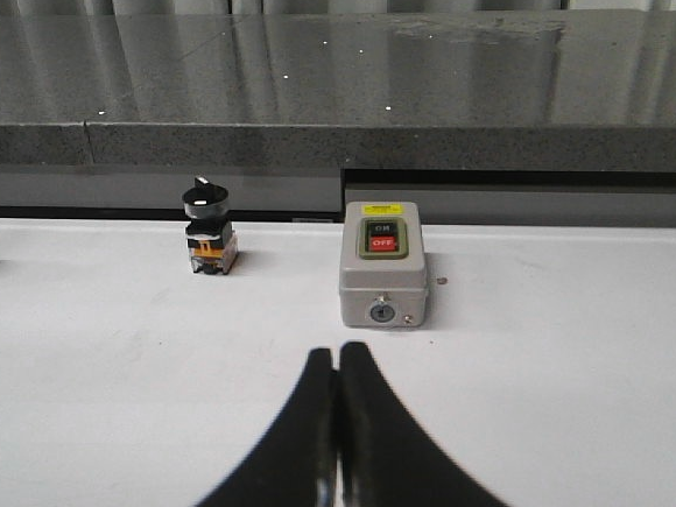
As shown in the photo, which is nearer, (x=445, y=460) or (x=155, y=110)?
(x=445, y=460)

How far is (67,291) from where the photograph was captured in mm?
447

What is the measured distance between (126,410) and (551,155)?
1.209 ft

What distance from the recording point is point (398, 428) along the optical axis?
0.270ft

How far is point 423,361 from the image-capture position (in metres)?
0.369

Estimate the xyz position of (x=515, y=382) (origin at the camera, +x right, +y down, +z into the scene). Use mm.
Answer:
(107, 78, 352)

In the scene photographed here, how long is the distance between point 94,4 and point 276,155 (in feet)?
2.521

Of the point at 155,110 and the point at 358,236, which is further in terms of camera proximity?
the point at 155,110

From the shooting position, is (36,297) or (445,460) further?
(36,297)

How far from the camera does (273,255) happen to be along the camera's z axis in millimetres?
486

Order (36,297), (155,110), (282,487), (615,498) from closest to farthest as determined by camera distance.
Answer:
(282,487) < (615,498) < (36,297) < (155,110)

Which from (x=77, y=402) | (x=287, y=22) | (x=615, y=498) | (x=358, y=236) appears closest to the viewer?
(x=615, y=498)

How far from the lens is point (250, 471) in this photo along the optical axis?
0.072m

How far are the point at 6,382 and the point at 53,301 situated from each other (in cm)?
8.7

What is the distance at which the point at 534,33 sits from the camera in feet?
2.641

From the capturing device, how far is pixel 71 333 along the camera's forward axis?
1.321 feet

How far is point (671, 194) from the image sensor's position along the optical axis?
0.496 m

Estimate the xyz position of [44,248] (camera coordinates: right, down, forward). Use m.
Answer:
(-0.257, -0.004, 0.504)

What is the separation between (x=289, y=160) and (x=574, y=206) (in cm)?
25.4

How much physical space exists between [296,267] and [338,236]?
6.1cm

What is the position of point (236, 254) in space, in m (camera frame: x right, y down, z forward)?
(-0.085, 0.001, 0.479)

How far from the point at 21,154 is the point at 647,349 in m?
0.522

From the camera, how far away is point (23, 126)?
49.9 centimetres
